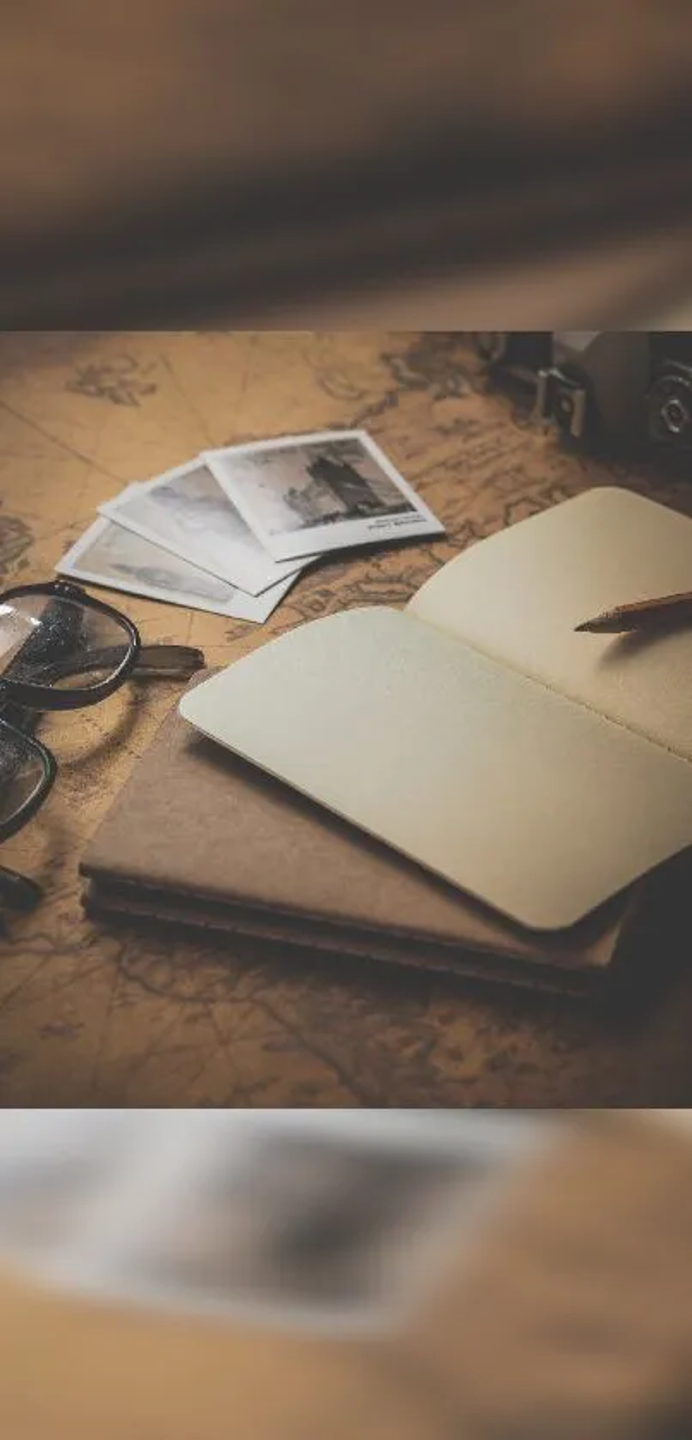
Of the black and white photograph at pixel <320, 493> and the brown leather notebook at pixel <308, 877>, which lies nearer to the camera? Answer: The brown leather notebook.
